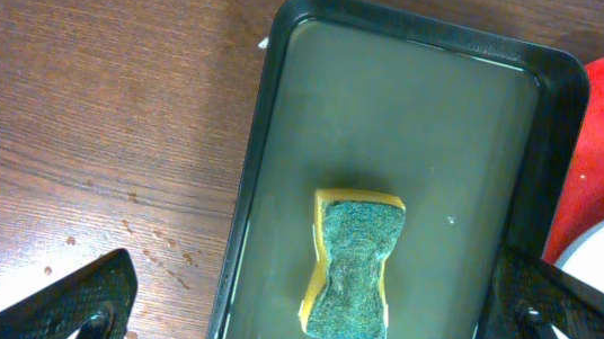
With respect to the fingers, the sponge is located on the right.
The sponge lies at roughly 8.9 in from the camera.
